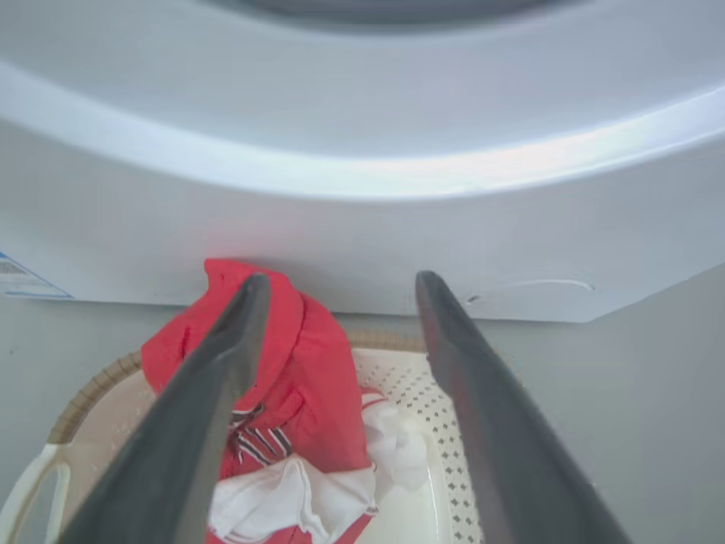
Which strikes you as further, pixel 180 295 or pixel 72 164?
pixel 180 295

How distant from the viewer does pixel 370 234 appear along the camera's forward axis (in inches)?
9.40

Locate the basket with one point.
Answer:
(429, 409)

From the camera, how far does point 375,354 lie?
26.4 cm

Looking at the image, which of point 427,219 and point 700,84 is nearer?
point 700,84

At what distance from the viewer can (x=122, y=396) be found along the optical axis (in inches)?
9.30

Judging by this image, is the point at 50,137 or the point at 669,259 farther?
the point at 669,259

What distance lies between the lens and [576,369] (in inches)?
16.77

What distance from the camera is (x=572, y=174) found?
0.186 m

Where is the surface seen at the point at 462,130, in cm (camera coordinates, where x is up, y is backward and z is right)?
(7.0, -18.4, 4.9)

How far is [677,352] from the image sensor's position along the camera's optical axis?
45.1cm

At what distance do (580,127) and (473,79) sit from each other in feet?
0.201

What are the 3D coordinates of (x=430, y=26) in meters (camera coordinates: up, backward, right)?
(0.095, -0.140, 0.026)

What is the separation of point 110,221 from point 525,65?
243 millimetres

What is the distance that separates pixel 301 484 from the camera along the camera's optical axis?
0.258m

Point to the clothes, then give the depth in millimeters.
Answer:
(315,378), 251 millimeters

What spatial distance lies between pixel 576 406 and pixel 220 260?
39.5cm

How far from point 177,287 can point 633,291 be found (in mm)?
401

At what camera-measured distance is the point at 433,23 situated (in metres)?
0.139
